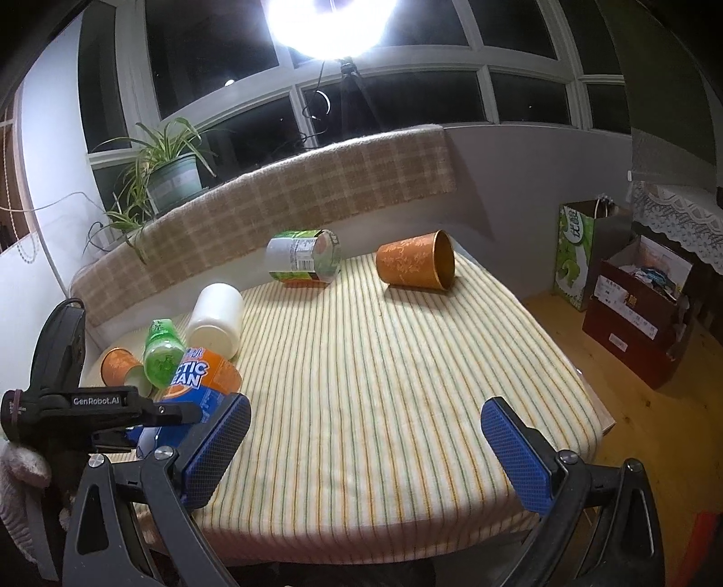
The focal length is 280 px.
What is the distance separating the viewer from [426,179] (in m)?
0.442

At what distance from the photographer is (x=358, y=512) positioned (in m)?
0.152

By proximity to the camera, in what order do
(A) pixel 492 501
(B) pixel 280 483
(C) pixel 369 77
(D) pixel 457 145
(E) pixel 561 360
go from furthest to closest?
(C) pixel 369 77, (D) pixel 457 145, (E) pixel 561 360, (B) pixel 280 483, (A) pixel 492 501

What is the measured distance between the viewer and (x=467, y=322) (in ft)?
0.912

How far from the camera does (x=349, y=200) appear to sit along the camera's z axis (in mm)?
449

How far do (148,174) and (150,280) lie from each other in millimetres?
220

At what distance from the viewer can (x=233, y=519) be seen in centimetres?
15.4

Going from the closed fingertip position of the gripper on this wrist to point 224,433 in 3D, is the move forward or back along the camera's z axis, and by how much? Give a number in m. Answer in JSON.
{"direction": "back", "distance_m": 0.044}

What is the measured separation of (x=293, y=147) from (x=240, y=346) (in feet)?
3.371

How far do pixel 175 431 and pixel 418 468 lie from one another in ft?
0.623

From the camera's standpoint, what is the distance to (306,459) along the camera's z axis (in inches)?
7.66

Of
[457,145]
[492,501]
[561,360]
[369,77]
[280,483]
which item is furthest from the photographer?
[369,77]

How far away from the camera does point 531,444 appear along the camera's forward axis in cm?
7.1

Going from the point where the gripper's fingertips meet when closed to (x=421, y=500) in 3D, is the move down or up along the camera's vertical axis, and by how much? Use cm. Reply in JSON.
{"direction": "down", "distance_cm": 8.6}

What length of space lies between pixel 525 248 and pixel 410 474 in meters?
0.588

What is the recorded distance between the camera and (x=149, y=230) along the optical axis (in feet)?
1.309

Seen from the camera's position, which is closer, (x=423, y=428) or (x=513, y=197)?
(x=423, y=428)

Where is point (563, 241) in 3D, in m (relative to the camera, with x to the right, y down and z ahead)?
(0.489, -0.176, 0.538)

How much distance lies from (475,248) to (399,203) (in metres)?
0.196

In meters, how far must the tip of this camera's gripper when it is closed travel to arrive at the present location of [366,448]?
0.091

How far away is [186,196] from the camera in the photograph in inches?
19.44

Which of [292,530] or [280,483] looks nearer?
[292,530]

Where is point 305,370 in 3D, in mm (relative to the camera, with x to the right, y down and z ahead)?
(-60, 59, 279)

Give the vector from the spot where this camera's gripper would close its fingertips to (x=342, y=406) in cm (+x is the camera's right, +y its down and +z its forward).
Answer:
(-1.9, 4.4, 10.3)

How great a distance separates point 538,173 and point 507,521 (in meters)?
0.622

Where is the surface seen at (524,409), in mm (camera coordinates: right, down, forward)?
(125, 74, 181)
